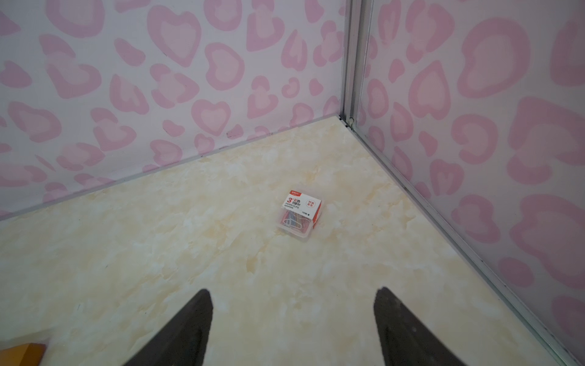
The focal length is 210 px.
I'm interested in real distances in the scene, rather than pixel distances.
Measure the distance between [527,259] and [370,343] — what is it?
20.6 cm

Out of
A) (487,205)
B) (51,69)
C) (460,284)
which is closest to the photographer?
(460,284)

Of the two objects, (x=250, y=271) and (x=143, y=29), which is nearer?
(x=250, y=271)

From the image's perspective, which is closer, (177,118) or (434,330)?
(434,330)

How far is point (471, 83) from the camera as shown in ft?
0.79

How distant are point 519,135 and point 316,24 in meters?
0.33

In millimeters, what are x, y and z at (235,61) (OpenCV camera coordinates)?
(-98, -203, 361)

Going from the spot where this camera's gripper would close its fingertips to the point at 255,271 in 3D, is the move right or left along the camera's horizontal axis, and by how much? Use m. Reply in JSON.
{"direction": "left", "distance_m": 0.043}

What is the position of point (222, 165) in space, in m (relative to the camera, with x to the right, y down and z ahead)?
(-0.132, -0.033, 0.395)

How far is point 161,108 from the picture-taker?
14.70 inches

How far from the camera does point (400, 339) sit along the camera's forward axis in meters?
0.07

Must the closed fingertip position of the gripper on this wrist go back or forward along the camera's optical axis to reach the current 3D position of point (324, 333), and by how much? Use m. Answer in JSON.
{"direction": "forward", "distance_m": 0.118}

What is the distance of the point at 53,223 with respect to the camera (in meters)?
0.35

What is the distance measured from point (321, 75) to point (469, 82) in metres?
0.26

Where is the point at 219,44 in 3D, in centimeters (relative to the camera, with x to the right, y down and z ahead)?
(-11.7, -21.7, 33.9)

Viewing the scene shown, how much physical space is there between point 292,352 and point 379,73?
42.0 centimetres

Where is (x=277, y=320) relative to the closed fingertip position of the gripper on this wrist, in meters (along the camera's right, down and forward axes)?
(-0.014, 0.089, 0.130)

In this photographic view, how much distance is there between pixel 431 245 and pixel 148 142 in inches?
19.81

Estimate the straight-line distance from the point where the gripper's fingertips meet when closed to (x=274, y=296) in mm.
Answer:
164

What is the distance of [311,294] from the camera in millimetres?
236

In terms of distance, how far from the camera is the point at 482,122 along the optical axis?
241 mm

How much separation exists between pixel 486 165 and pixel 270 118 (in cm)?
36.7

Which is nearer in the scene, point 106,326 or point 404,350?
point 404,350

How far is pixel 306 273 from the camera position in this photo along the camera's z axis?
0.25m

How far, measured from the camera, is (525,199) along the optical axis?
0.22m

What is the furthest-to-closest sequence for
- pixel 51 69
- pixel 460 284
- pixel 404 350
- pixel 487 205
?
1. pixel 51 69
2. pixel 487 205
3. pixel 460 284
4. pixel 404 350

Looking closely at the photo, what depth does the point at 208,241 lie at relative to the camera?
0.971ft
